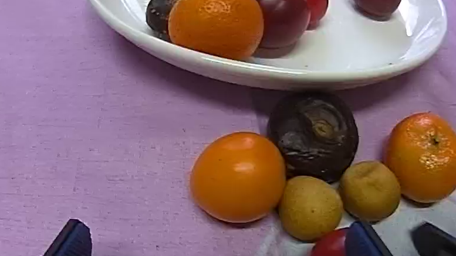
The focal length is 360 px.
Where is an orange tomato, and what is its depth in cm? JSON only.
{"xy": [237, 178], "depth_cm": 12.9}
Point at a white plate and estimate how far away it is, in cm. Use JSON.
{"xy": [354, 49], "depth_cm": 21.1}
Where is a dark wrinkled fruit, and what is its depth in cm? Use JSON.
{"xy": [311, 128], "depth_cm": 15.3}
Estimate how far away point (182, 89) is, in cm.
18.9
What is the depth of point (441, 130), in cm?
14.5
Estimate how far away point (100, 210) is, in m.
0.146
